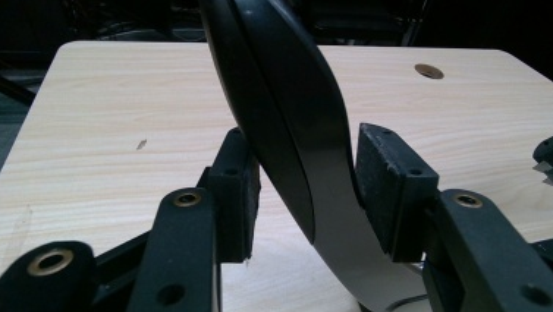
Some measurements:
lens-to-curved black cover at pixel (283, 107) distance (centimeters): 7.4
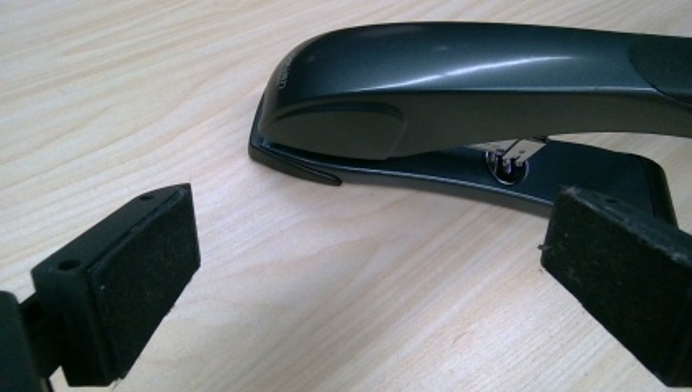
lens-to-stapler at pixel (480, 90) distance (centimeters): 12.4
